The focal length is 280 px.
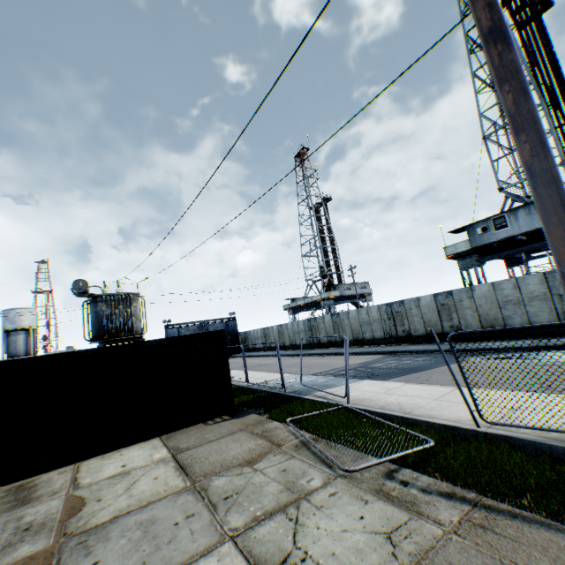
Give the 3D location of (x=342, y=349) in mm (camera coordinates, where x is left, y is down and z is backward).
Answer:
(-5573, 6234, -26422)

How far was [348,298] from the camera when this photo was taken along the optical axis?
47.5 metres

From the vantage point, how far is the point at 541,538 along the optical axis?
3033 mm

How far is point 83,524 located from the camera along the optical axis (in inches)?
185

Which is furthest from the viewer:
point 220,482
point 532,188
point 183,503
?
point 220,482

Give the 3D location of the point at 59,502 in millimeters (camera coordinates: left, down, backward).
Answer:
(4420, 4367, -5602)

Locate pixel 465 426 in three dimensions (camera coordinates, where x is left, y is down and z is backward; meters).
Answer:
(-3.89, 3.06, -5.99)

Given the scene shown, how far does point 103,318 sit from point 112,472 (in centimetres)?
1250

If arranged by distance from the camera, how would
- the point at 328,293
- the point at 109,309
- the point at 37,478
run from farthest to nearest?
the point at 328,293 > the point at 109,309 > the point at 37,478

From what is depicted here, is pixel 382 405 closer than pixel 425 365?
Yes

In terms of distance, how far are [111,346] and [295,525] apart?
7470mm

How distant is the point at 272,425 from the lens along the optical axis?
321 inches

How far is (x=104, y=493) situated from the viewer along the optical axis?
566 centimetres

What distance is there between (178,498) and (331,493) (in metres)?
2.74

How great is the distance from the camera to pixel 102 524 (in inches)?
181

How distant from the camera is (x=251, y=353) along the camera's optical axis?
41.8 meters

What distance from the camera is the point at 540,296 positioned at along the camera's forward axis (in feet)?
49.9

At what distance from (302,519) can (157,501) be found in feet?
9.16

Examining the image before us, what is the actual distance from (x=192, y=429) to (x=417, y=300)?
18046 millimetres

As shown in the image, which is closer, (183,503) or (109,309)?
(183,503)

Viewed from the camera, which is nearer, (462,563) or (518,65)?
(518,65)

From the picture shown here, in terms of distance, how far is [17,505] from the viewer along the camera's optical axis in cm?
579

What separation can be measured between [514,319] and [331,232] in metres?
37.9
